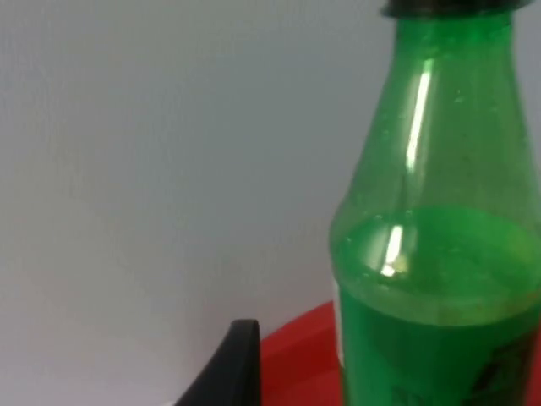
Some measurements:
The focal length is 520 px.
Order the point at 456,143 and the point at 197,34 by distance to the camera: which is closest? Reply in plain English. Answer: That's the point at 197,34.
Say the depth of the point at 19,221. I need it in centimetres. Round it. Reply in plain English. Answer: Looks like 24 centimeters.
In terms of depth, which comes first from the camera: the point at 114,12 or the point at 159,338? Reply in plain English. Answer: The point at 114,12 is closest.
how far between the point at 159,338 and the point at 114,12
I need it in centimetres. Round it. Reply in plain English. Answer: I get 18 centimeters.
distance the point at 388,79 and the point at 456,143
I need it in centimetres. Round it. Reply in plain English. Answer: It's about 6 centimeters.
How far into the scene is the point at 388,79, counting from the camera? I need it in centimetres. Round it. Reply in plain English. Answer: It's roughly 28 centimeters from the lens.
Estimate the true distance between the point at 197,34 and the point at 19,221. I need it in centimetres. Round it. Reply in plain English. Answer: It's about 12 centimeters.
